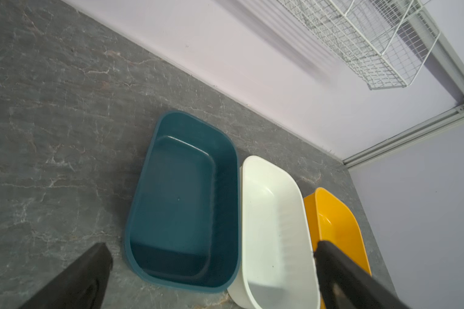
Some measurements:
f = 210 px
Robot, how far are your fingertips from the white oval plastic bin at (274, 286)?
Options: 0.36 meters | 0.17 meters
0.36 meters
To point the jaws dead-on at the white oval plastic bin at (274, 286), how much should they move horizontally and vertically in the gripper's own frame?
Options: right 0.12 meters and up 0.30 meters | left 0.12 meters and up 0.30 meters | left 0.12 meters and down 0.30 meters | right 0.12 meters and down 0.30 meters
right 0.12 meters and down 0.30 meters
